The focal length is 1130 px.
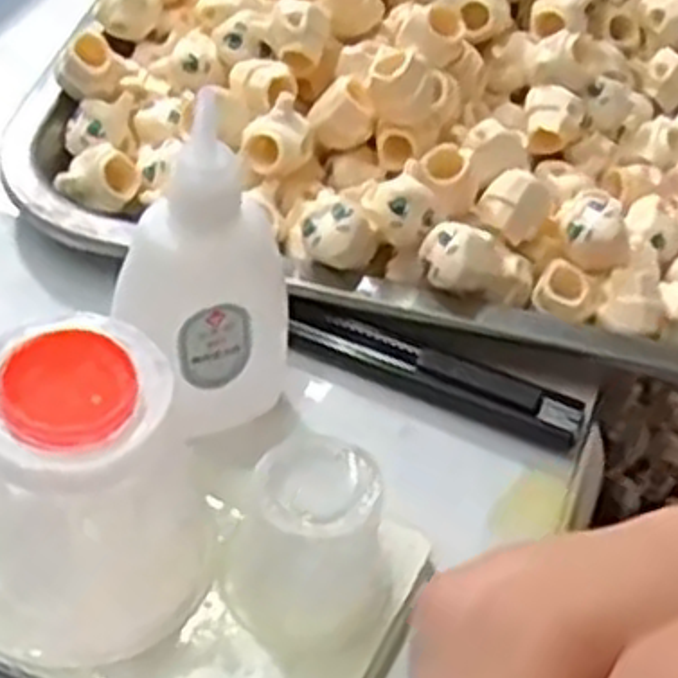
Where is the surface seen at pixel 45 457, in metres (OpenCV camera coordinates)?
(-0.054, 0.022, 0.210)

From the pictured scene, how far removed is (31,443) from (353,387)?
123 millimetres

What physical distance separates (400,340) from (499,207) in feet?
0.167

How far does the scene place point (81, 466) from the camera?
212 mm

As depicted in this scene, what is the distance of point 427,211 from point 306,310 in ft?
0.147

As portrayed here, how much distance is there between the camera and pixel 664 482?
1.978ft

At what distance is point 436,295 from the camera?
323mm

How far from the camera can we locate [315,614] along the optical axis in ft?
0.840

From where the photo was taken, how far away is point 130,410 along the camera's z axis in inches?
8.64

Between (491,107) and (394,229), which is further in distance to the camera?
(491,107)

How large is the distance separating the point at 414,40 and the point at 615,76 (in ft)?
0.267

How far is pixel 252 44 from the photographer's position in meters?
0.358

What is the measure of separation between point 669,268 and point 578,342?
0.174 ft

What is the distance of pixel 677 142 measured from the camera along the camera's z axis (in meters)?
0.379

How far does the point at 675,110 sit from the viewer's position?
39.9 cm

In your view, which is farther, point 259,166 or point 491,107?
point 491,107

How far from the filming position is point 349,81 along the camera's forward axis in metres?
0.345

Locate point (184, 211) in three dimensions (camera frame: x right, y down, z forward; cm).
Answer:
(-3.4, -2.9, 25.4)

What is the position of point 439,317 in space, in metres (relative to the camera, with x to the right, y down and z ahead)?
(0.029, -0.006, 0.319)
